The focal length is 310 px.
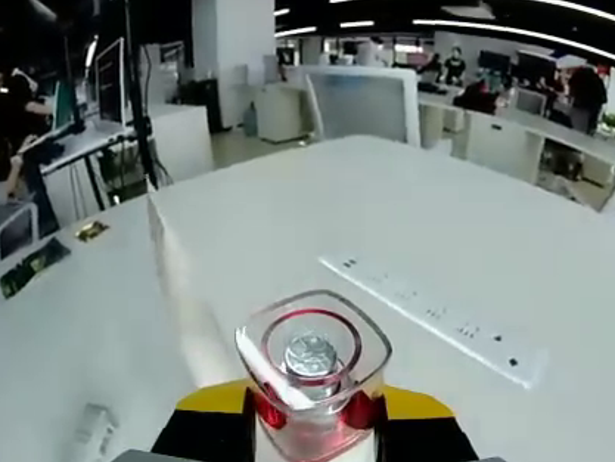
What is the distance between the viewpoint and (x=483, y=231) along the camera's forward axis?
1.481ft

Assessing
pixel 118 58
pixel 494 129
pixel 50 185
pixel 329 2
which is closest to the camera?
pixel 118 58

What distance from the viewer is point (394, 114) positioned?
3.296 ft

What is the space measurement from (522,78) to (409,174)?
190.57 inches

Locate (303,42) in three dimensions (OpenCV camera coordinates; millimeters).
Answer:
(-91, -3354, 4819)

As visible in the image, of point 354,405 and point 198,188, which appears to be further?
point 198,188

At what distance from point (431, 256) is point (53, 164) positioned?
2.606 ft

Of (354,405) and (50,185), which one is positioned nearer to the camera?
(354,405)

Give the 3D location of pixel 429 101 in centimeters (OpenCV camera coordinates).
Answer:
(96.7, -104.3, 220.5)

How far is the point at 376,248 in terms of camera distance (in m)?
0.418

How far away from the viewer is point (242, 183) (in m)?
0.644

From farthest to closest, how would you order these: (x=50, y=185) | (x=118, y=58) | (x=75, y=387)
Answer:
(x=50, y=185), (x=118, y=58), (x=75, y=387)

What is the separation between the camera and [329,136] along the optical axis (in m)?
1.234

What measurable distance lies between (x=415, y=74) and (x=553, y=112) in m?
3.267

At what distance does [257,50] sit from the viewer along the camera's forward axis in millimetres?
4306

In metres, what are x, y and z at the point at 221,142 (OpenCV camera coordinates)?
(-1.182, -1.231, 4.100)

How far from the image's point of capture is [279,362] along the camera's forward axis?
79 millimetres

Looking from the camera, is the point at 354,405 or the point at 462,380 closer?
the point at 354,405

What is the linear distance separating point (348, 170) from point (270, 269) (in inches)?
15.34

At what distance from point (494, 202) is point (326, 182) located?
34.8cm

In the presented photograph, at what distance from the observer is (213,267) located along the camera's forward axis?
0.388 metres

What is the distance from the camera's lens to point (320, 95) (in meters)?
1.107

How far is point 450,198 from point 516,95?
13.021ft
